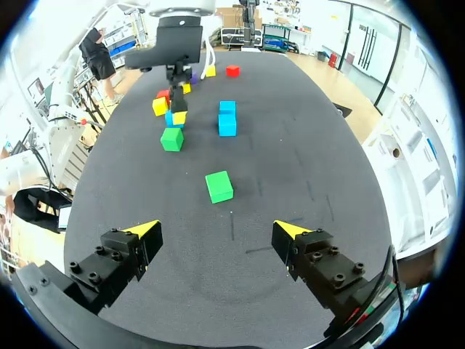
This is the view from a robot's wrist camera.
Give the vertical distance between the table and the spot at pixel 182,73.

approximately 12.6 cm

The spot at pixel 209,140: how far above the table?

approximately 0.0 cm

